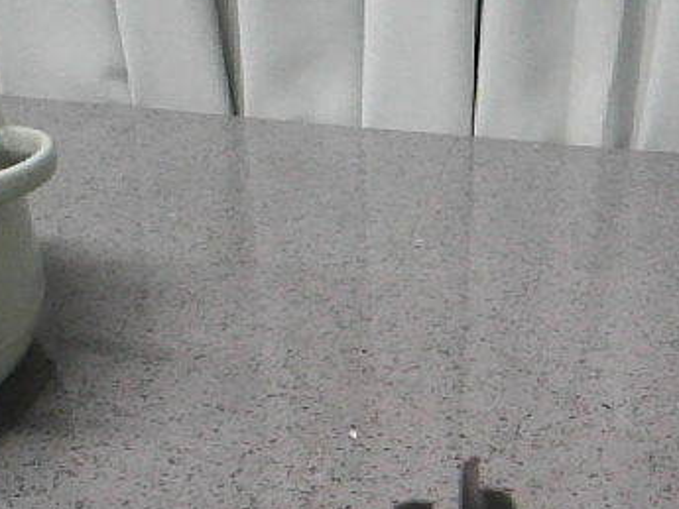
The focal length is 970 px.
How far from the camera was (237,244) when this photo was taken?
0.597 metres

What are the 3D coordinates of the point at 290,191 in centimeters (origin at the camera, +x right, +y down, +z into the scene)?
(-3.3, -4.3, 67.2)

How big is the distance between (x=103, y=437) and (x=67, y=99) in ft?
1.613

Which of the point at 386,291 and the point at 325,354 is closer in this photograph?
the point at 325,354

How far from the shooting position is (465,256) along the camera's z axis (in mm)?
579

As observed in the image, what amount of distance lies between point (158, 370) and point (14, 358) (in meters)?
0.065

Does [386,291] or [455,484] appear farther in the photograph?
[386,291]

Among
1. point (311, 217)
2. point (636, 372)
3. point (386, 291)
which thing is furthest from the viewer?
point (311, 217)

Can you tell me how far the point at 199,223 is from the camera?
2.059 ft

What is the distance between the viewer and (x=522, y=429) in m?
0.422

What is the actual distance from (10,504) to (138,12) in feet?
1.635

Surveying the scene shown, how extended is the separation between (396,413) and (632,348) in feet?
0.438

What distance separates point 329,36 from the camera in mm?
781

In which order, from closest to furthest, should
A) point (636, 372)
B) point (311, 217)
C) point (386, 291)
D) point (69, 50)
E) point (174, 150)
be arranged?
point (636, 372)
point (386, 291)
point (311, 217)
point (174, 150)
point (69, 50)

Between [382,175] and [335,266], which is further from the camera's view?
[382,175]

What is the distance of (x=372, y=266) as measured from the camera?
0.570 m

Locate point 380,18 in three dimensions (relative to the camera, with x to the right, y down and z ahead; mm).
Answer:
(32, -180, 753)

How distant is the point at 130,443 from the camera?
421 mm

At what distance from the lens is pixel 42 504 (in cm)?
38.9

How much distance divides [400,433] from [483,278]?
0.520 feet

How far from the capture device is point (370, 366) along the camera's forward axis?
1.546ft

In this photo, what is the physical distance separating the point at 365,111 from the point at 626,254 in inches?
11.29

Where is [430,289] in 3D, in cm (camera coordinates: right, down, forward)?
(5.1, 2.0, 54.1)
